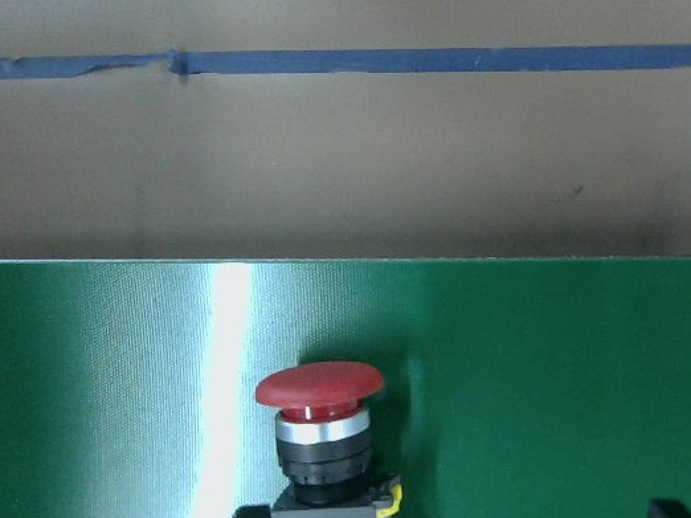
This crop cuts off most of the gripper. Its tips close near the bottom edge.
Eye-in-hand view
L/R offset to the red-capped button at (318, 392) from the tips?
Close to 3.9 cm left.

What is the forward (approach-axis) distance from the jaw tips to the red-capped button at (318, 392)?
Estimated 2.6 cm.

